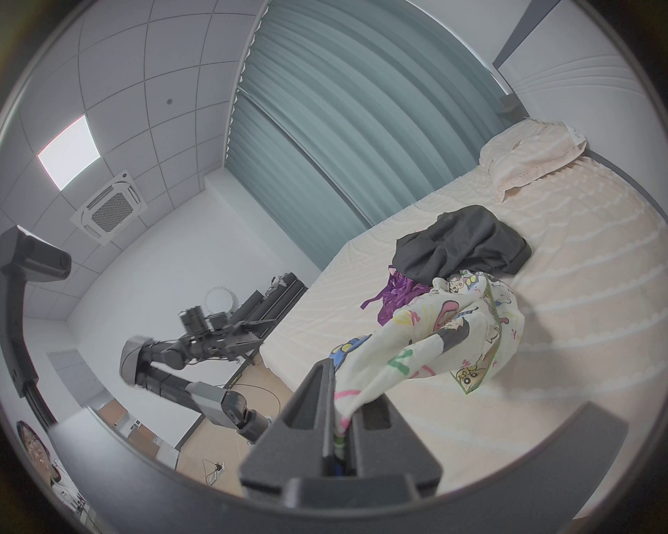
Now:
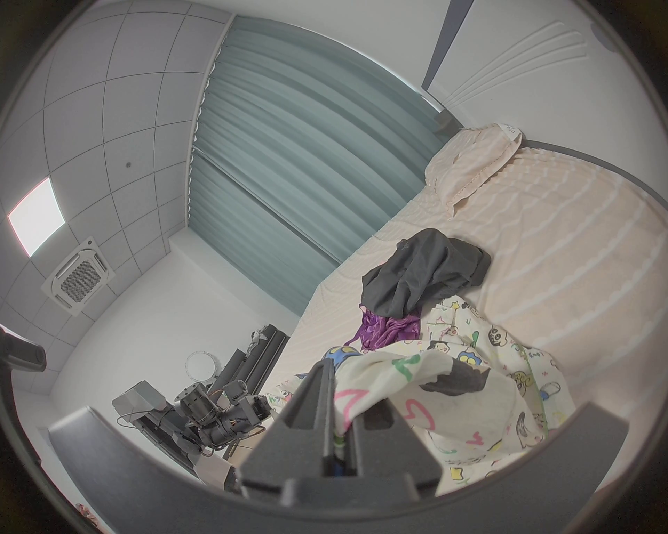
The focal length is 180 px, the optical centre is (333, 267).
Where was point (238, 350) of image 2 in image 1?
[257, 292]
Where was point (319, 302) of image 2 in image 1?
[345, 259]
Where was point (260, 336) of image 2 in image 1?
[280, 282]
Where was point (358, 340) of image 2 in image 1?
[380, 300]
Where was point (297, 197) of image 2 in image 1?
[341, 150]
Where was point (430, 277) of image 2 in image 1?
[472, 250]
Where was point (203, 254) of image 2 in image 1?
[236, 195]
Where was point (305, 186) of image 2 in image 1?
[352, 141]
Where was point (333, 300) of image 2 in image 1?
[360, 259]
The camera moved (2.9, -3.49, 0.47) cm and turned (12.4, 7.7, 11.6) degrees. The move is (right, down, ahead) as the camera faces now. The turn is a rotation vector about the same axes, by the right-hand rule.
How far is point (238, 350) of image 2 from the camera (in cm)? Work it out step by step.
Match in image 1: (257, 292)
Lens distortion: too large to triangulate
Estimated depth ≈ 237.2 cm
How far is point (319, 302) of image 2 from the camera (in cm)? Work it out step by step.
Match in image 1: (345, 259)
Lens distortion: small
Corrected for the turn = (345, 259) rotated by (-12.4, -7.7, -11.6) degrees = (323, 298)
Shift in x = 323 - 319 = 4 px, too small to triangulate
Estimated depth ≈ 151.1 cm
